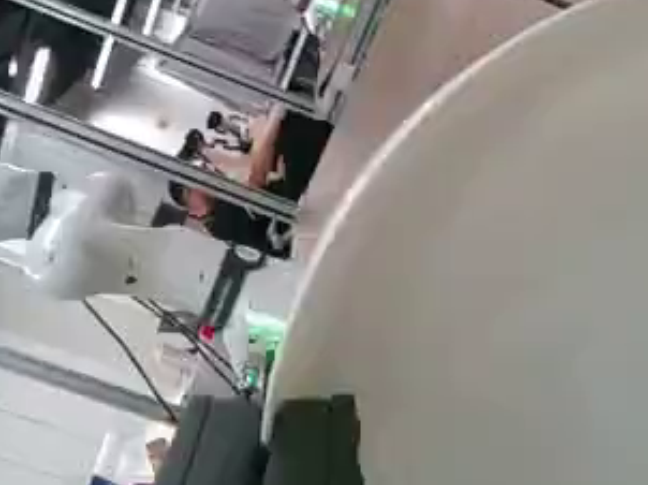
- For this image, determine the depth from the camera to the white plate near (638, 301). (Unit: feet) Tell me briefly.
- Around 0.6 ft.
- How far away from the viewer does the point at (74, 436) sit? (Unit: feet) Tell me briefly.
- It's roughly 18.5 ft from the lens.
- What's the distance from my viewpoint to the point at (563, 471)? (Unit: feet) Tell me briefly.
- About 0.7 ft from the camera.
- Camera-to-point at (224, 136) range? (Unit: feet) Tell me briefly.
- Close to 21.4 ft.
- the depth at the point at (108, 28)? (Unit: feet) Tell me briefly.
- The camera is 7.7 ft from the point at (108, 28).
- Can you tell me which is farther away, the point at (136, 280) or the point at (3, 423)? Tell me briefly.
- I think the point at (3, 423).
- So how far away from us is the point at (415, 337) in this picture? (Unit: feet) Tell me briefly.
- It's roughly 0.6 ft from the lens.
